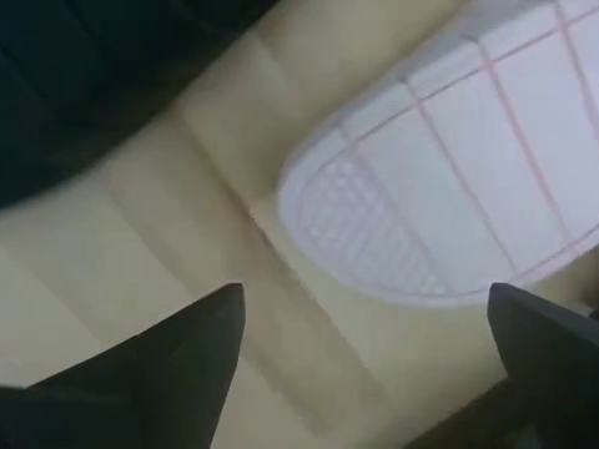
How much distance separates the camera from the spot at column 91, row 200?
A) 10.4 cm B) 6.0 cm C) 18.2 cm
C)
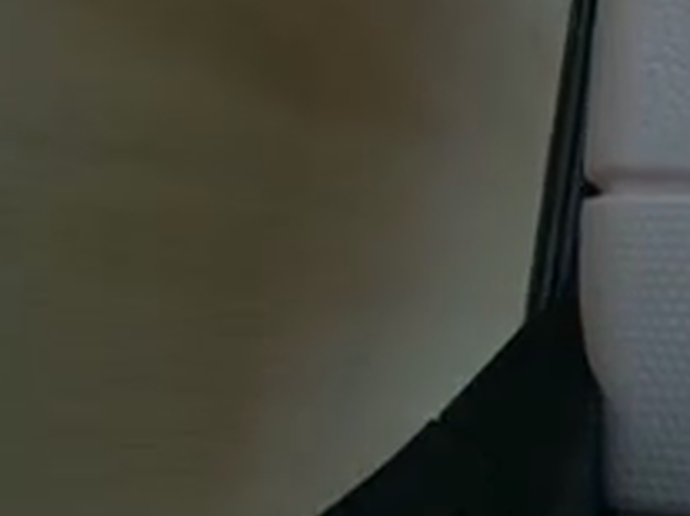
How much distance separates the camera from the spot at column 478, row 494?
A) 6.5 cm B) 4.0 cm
A)
